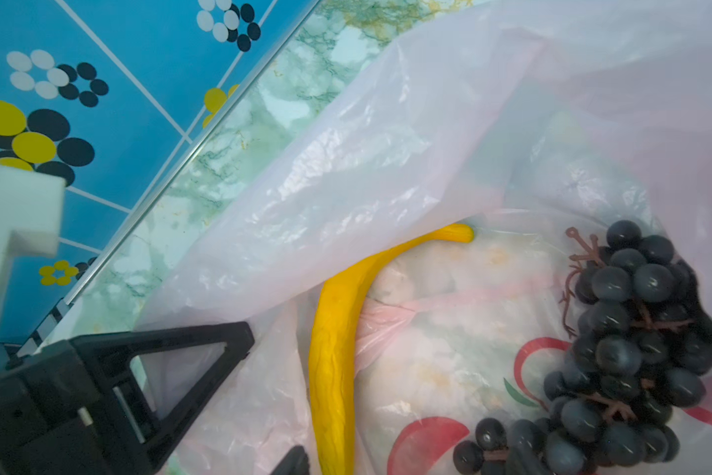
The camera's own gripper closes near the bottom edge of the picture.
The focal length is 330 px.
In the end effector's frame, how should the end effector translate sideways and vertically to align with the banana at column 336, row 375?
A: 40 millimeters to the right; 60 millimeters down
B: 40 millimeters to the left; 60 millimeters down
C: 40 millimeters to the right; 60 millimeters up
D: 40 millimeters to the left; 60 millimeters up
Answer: B: 40 millimeters to the left; 60 millimeters down
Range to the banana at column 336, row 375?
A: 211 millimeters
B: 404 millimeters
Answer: A: 211 millimeters
